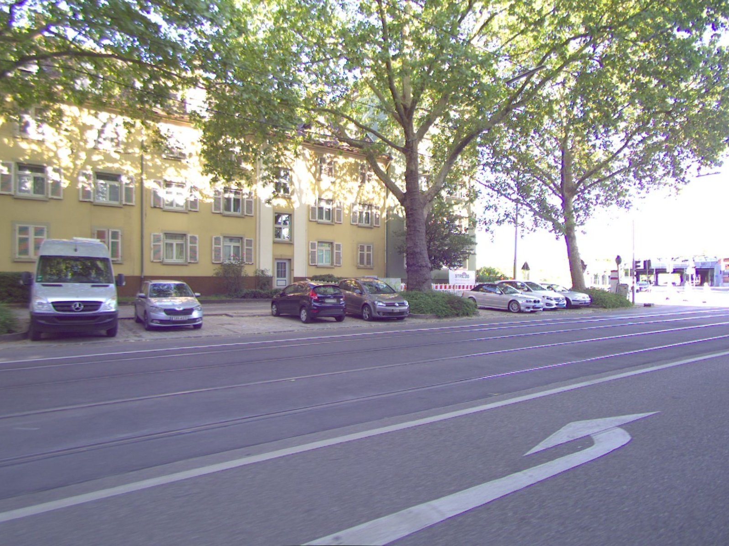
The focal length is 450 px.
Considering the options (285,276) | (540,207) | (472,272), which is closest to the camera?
(540,207)

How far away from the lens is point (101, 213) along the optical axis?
23.1 meters

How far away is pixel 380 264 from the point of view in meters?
34.4

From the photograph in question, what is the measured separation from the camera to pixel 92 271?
12.7m

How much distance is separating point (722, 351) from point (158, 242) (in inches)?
964

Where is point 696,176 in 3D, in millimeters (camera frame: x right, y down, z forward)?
(22479, -6279, 31855)

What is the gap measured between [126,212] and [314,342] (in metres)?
18.7

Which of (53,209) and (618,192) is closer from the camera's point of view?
(53,209)

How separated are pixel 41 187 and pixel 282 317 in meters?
14.8

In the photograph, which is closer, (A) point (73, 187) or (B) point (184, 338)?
(B) point (184, 338)

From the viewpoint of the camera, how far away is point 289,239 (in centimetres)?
2952

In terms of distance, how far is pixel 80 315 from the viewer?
34.9ft

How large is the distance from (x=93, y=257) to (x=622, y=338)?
14024mm

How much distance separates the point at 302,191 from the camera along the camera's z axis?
3017cm

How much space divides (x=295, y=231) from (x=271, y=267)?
9.62 feet

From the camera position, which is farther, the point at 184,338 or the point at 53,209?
the point at 53,209

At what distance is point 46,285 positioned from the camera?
10593mm

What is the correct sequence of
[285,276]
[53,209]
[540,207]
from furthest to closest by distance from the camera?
1. [285,276]
2. [540,207]
3. [53,209]

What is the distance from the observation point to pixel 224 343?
9851 mm

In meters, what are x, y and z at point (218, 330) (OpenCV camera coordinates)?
(-4.45, 1.67, 13.45)

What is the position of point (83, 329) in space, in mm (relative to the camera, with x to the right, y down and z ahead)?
(-6916, 1330, 10662)

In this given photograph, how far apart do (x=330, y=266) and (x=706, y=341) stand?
2322 centimetres

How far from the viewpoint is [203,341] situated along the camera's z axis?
10.5 meters
